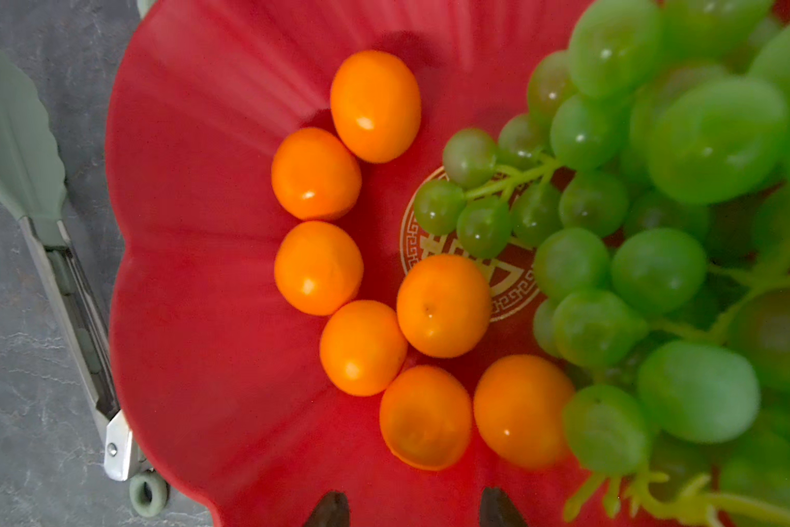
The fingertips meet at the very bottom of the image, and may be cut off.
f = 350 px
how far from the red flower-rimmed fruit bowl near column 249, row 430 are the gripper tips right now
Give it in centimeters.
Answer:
approx 6.9 centimeters
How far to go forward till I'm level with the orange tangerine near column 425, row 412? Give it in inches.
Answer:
It's 1.0 inches.
